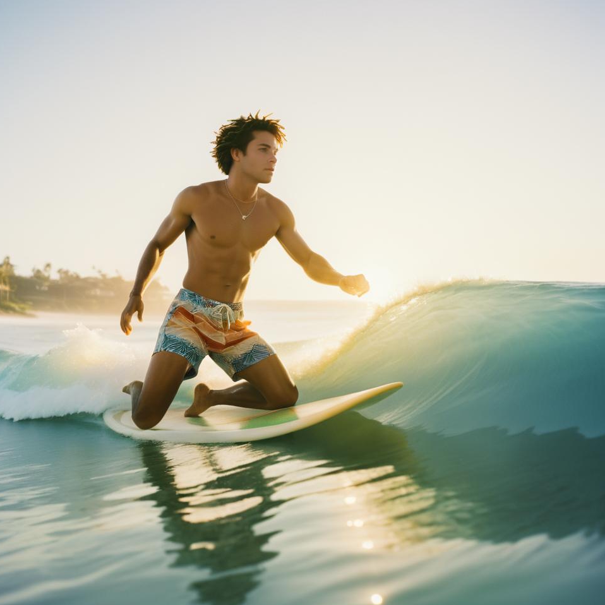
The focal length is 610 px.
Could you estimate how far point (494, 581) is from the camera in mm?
1587

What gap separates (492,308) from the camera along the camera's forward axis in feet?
17.5

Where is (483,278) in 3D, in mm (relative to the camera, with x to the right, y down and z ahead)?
(1823, -244, 6185)

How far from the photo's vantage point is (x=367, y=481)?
2566 mm

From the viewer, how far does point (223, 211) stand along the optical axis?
4.17m

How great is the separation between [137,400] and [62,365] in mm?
2643

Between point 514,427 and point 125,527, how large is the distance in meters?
2.27

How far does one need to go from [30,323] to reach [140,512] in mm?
25165

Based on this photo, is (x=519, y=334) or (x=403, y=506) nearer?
(x=403, y=506)

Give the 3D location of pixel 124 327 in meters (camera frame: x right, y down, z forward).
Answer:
(-1.19, 0.17, 4.06)

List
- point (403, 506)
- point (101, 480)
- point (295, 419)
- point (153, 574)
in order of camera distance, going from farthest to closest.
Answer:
point (295, 419)
point (101, 480)
point (403, 506)
point (153, 574)

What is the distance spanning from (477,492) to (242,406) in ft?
7.56

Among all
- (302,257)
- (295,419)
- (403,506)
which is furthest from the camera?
(302,257)

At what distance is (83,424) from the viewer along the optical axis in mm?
5073

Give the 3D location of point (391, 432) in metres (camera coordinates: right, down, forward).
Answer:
(0.53, 0.78, 3.69)

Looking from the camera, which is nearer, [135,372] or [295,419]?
[295,419]

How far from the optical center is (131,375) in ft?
19.6

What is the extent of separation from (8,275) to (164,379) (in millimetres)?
64500

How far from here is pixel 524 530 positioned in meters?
1.94

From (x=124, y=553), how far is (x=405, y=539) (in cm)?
88

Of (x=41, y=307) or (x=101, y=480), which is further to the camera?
(x=41, y=307)

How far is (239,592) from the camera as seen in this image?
1.60m

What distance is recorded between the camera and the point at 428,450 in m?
3.18
